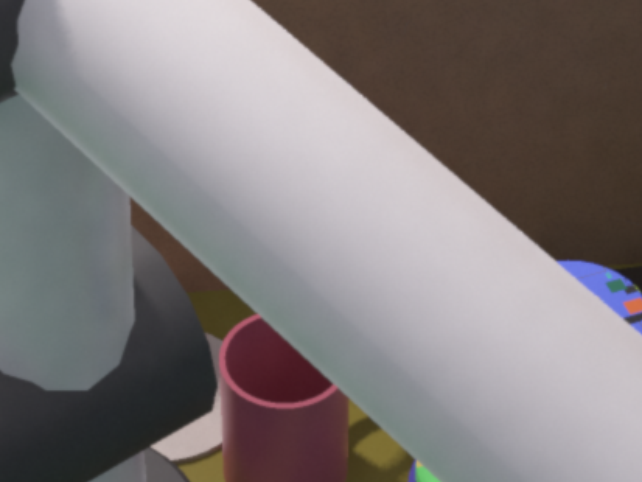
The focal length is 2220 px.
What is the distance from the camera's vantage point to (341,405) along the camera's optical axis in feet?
3.707

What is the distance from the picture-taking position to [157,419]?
1.012 meters

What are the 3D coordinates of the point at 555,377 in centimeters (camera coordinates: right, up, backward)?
(7.5, -4.3, -71.2)

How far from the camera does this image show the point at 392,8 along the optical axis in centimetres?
114.7

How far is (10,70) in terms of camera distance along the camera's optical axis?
2.634 ft

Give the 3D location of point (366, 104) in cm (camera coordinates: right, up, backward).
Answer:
(1.6, 4.7, -77.4)

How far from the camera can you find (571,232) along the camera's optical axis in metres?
1.279

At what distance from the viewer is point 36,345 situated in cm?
95.2

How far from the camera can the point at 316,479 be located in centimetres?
115.4

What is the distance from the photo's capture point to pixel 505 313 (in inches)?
28.41
